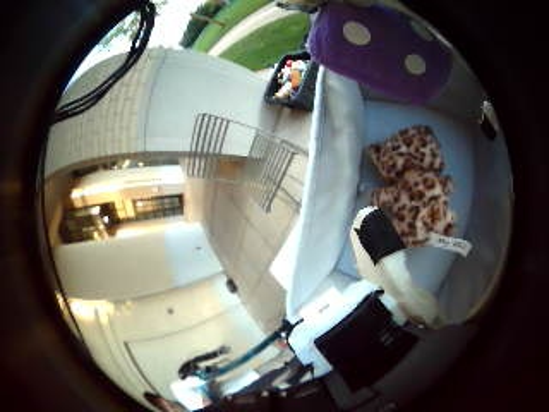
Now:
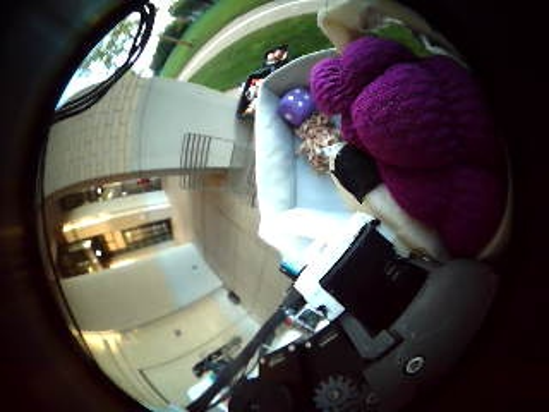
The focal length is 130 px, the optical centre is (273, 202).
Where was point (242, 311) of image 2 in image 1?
[237, 300]
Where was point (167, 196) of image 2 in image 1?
[182, 171]
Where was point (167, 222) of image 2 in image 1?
[179, 197]
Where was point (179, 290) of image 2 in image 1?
[179, 269]
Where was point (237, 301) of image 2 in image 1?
[234, 289]
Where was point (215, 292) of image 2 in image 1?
[214, 277]
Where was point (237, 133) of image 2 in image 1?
[262, 119]
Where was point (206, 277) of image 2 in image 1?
[208, 260]
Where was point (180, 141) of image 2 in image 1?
[193, 122]
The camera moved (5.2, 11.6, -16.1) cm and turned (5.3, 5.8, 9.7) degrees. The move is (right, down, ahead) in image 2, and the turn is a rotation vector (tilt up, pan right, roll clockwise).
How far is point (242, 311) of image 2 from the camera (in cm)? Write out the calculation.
In image 1: (237, 300)
Lens distortion: too large to triangulate
Estimated depth ≈ 235.7 cm
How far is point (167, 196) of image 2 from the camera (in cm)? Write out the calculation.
In image 1: (182, 171)
Lens distortion: too large to triangulate
Estimated depth ≈ 500.1 cm
